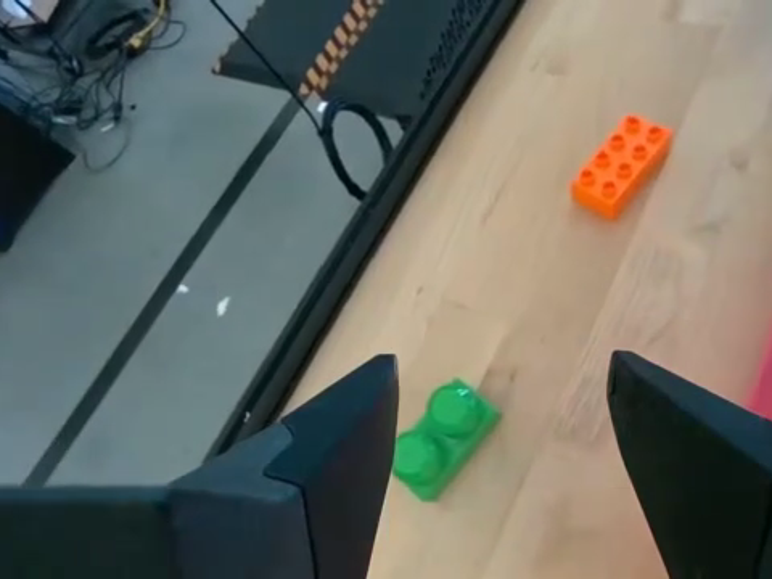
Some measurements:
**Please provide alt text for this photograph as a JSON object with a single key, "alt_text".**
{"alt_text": "A gripper above a light wooden table holding a green toy brick and an orange toy brick, with a grey floor and cables to the left."}

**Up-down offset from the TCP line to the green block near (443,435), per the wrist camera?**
Roughly 4.3 in down.

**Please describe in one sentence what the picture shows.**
The picture shows the two dark jaws of a gripper over a wooden tabletop with a green toy brick and an orange toy brick, beside a grey floor on which cables are lying.

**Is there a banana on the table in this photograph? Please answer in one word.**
No

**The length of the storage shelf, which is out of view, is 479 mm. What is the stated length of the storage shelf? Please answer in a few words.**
479 mm

